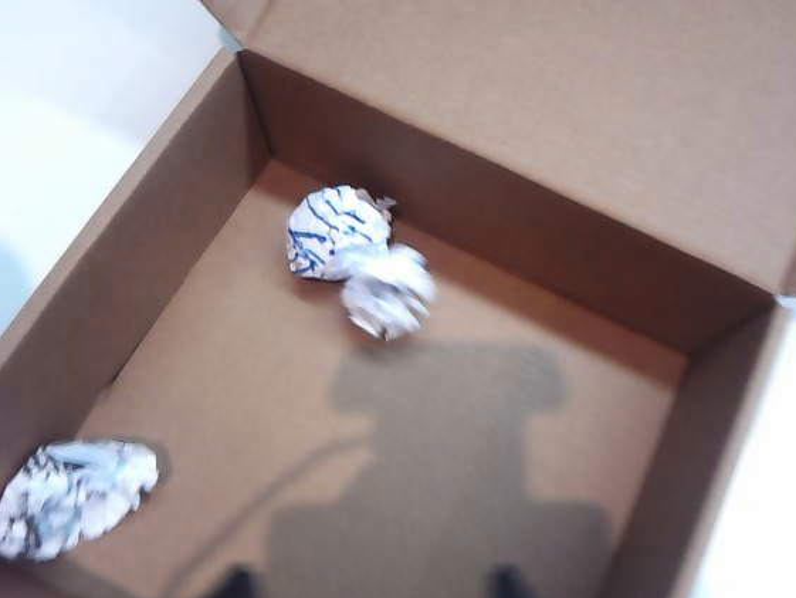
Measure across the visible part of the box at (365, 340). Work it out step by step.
True size ≈ 22.8 cm
Opposite edges: (2, 340), (774, 340)
Apparent size = 774 - 2 = 772 px
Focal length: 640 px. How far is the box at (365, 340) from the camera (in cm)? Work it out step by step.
Distance from the camera = focal length × true size / apparent size = 640 × 22.8 / 772 = 18.9 cm
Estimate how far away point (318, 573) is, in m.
0.227
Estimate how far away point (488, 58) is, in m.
0.218
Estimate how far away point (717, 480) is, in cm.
18.5
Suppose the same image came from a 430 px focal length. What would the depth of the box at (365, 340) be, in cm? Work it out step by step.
Distance from the camera = focal length × true size / apparent size = 430 × 22.8 / 772 = 12.7 cm
